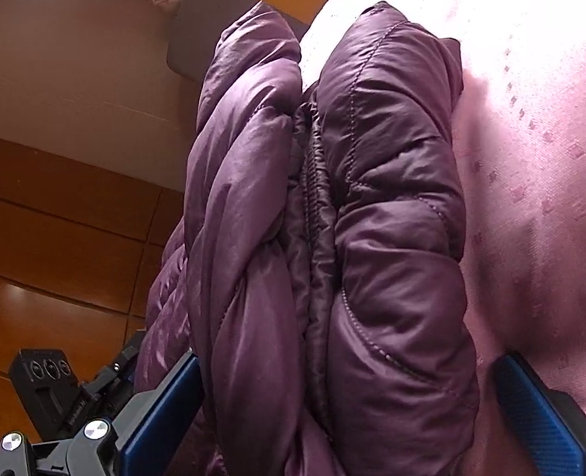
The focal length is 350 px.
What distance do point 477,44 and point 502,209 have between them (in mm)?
109

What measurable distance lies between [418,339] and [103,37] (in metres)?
1.620

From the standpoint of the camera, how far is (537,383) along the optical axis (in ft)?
0.267

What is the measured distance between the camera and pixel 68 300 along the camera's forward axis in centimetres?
127.5

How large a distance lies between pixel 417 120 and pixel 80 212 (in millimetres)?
1717

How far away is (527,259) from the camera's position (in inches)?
4.12

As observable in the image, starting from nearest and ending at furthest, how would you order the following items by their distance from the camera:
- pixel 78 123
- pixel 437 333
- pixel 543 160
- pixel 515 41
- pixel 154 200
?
pixel 437 333, pixel 543 160, pixel 515 41, pixel 78 123, pixel 154 200

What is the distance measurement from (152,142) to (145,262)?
22.23 inches

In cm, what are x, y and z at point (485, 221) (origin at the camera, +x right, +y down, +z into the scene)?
(7.7, -0.8, 12.7)

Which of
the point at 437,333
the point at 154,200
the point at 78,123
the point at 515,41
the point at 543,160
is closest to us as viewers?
the point at 437,333

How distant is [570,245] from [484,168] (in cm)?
5.7

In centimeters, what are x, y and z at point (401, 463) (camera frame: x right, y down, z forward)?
(2.9, 6.4, 8.1)

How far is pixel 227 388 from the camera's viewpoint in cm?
9.4

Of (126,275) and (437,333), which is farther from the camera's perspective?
(126,275)

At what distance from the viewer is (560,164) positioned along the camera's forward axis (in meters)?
0.099

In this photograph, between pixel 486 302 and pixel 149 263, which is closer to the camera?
pixel 486 302

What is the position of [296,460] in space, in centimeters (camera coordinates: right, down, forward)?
(-0.1, 6.4, 8.7)

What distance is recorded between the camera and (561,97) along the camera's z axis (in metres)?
0.103

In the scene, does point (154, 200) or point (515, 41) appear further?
point (154, 200)

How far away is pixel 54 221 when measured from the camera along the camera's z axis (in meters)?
1.376

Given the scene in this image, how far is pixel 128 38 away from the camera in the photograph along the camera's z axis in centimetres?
118.2

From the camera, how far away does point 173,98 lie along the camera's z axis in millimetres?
1423

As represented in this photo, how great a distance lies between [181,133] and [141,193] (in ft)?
1.220
